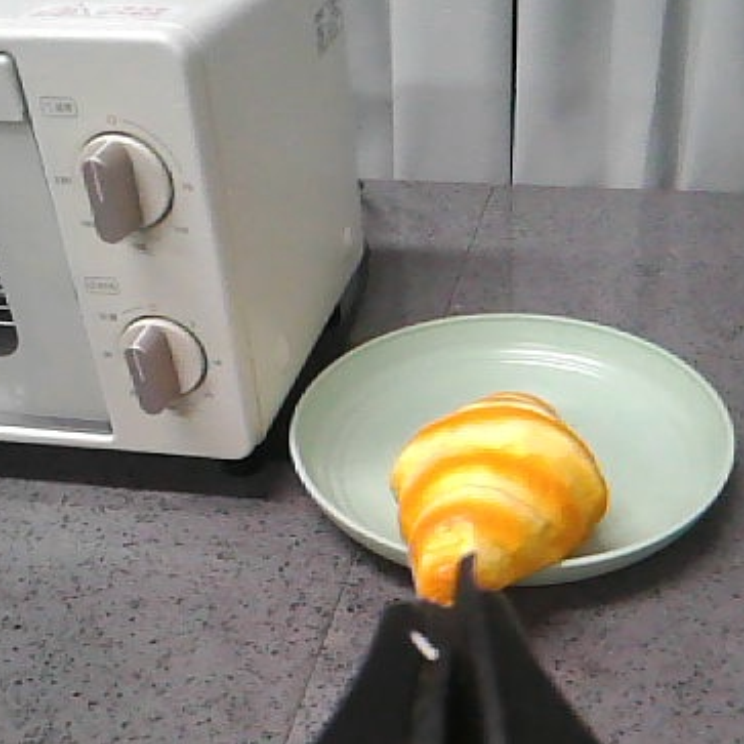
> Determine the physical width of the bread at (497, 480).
Around 3.0 inches.
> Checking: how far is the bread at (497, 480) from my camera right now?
Around 14.0 inches.
